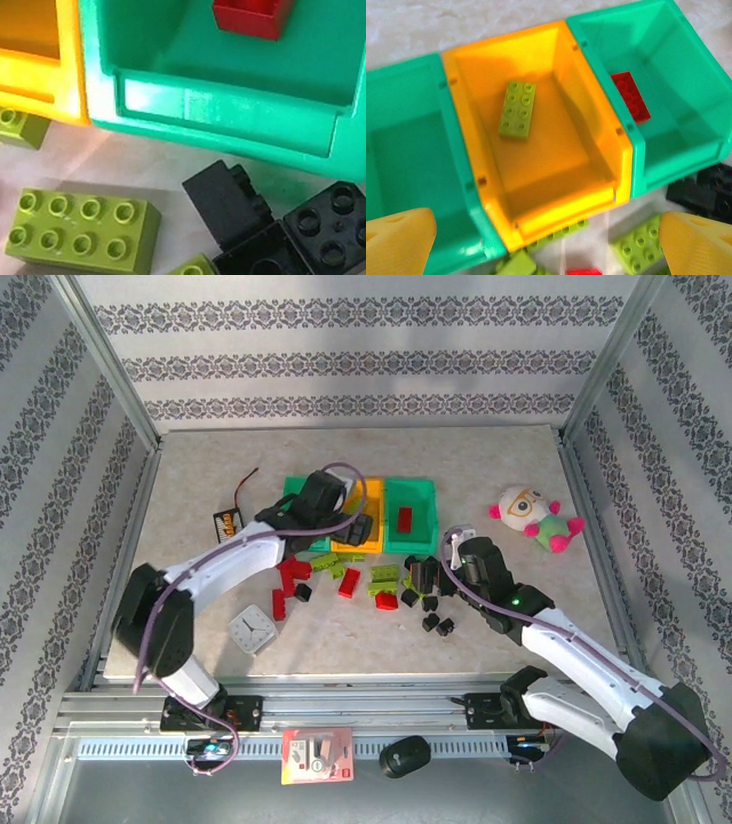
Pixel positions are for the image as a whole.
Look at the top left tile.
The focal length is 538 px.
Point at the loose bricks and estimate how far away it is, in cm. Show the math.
Position in the image: (84, 232)
Opposite edges: (12, 219), (155, 240)
Span in the image = √((155 - 12)² + (240 - 219)²) = 145 px
Actual span ≈ 6.7 cm
Distance from the camera = focal length × actual span / span in the image = 538 × 6.7 / 145 = 24.9 cm
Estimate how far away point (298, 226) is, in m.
0.20
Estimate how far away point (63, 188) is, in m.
0.27
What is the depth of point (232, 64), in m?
0.26
